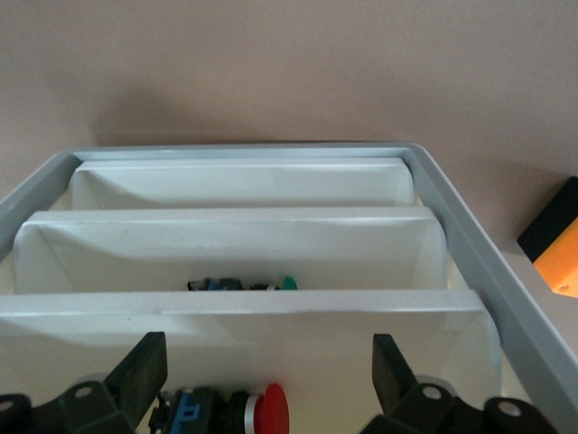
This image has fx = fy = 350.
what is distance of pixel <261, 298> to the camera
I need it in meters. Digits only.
0.163
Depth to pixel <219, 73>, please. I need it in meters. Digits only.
0.250
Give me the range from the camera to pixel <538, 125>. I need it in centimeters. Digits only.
26.7
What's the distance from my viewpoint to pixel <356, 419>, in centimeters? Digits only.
23.3
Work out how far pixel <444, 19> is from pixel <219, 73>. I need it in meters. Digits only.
0.155
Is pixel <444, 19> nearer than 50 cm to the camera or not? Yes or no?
yes
